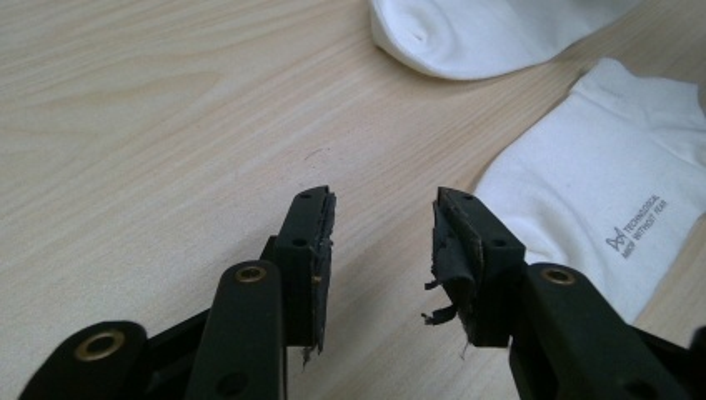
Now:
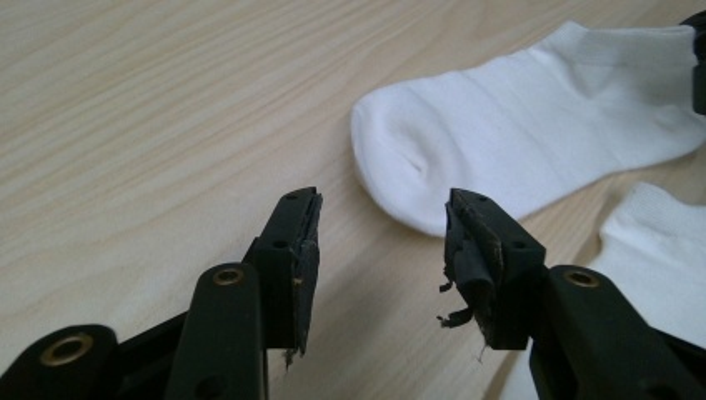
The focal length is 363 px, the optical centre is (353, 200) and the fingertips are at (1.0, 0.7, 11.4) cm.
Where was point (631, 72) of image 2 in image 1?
out of view
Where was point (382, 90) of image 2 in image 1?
out of view
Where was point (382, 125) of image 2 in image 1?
[391, 7]
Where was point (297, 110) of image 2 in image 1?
out of view
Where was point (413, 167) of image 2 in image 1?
[416, 37]
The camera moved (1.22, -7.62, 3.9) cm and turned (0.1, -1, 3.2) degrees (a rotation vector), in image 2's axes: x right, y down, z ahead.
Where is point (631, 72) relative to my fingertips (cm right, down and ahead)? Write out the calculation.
Match in image 1: out of view, so can't triangulate
Estimated depth ~ 19.1 cm
Right of the camera ~ 14.9 cm
Down from the camera ~ -6.8 cm
Offset = (right, down, depth) - fingertips = (14.9, -6.8, 19.1) - (1.0, 0.7, 11.4) = (13.9, -7.5, 7.7) cm
Would closing now pinch that exact spot? no
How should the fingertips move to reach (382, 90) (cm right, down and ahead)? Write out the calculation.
Match in image 1: out of view, so can't triangulate
Estimated depth ~ 16.4 cm
Right of the camera = (x - centre x) * depth / focal length = (382 - 353) * 16.4 / 363 = 1.3 cm
Down from the camera = (y - centre y) * depth / focal length = (90 - 200) * 16.4 / 363 = -5.0 cm
Offset = (right, down, depth) - fingertips = (1.3, -5.0, 16.4) - (1.0, 0.7, 11.4) = (0.3, -5.7, 5.0) cm
Would closing now pinch that exact spot? no
